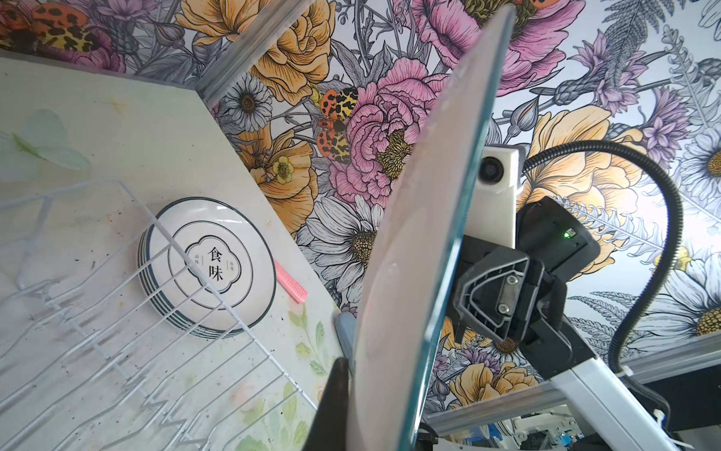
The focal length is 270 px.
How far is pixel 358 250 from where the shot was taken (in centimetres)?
69.4

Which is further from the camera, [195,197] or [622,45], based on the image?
[622,45]

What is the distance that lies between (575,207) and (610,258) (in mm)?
132

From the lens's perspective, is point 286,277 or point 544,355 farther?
point 286,277

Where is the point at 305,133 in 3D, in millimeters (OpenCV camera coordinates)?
(-130, -205, 636)

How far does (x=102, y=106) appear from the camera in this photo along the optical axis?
39.3 cm

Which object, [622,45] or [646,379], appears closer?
[622,45]

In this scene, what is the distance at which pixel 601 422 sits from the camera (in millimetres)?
290

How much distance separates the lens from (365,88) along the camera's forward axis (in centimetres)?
57.9

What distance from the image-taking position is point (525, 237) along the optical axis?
0.899 feet

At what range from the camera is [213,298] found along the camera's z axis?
0.387 metres

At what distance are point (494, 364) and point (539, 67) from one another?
0.640 m

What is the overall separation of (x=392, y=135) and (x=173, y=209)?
0.431 m

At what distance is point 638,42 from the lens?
0.466m

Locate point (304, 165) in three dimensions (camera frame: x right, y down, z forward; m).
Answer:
(-0.139, -0.138, 0.660)

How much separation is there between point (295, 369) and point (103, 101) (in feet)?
1.621

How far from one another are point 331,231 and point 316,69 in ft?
1.157

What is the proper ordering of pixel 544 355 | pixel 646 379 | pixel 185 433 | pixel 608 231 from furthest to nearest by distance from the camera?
pixel 646 379, pixel 608 231, pixel 185 433, pixel 544 355

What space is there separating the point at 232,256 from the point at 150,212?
124 millimetres

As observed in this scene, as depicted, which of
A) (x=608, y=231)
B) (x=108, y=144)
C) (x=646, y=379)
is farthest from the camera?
(x=646, y=379)

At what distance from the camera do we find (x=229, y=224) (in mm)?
458

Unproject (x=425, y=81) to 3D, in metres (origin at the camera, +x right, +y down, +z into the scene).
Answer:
(0.132, -0.277, 0.551)

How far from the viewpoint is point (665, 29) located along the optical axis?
0.454m
